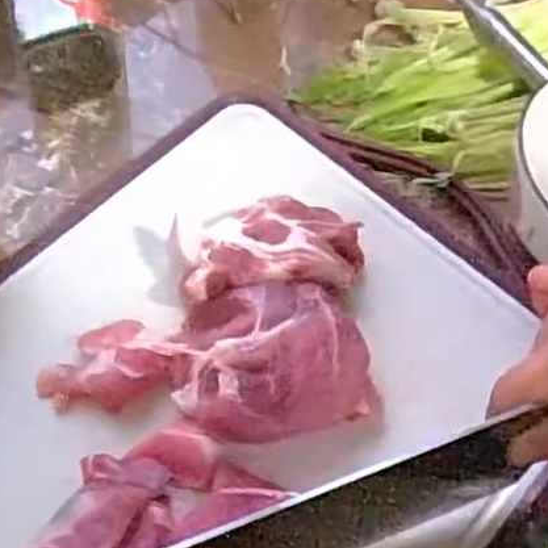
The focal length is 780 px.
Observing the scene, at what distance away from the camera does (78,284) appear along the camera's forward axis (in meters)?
0.446

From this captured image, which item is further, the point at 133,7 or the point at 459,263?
the point at 133,7

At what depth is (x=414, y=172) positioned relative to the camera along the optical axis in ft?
1.704

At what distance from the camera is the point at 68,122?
51.9cm

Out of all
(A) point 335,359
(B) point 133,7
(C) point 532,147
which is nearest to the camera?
(A) point 335,359

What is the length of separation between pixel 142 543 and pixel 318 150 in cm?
27.3

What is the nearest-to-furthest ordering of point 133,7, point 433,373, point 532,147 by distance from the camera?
point 433,373 → point 532,147 → point 133,7

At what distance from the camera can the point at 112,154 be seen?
1.684 ft

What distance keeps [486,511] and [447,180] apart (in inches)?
8.42

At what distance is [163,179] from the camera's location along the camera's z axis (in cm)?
48.6

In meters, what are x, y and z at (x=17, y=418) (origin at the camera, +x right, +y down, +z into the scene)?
(-0.135, 0.076, 0.404)

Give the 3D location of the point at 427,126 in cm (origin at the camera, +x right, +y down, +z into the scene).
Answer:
(10.2, -9.8, 53.1)

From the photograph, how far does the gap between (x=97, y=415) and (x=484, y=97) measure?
0.342m

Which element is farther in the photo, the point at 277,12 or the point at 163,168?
the point at 277,12

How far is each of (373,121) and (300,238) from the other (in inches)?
5.70

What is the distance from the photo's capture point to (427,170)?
0.519m

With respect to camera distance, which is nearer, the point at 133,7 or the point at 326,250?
the point at 326,250

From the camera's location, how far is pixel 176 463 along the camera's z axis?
0.389 metres

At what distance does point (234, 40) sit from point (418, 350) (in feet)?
0.897

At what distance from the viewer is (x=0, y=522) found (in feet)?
1.241

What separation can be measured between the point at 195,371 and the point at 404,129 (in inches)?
9.24

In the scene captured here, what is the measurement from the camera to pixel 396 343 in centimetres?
46.1

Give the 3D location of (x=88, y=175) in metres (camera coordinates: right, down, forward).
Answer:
(-0.120, -0.064, 0.503)
